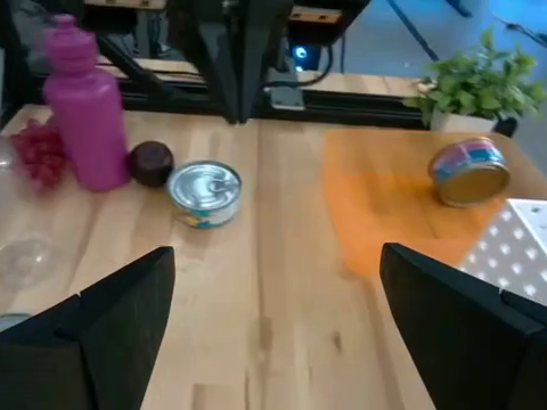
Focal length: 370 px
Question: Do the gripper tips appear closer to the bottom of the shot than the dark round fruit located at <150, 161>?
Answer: yes

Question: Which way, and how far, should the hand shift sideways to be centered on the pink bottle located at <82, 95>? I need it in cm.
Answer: left 18.1cm

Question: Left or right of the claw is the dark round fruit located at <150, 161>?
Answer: left

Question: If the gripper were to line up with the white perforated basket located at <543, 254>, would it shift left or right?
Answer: right

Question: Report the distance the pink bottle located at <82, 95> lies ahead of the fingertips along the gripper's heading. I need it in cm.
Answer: 28.9cm

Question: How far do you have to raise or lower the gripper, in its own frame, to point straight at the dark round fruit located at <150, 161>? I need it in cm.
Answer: down 5.5cm

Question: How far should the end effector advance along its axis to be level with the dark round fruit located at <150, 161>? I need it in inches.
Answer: 13.1in

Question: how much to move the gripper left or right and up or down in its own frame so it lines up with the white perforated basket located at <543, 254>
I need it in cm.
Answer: right 20.6cm / down 7.7cm

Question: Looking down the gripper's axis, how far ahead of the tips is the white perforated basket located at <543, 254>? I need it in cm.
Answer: 14.6cm

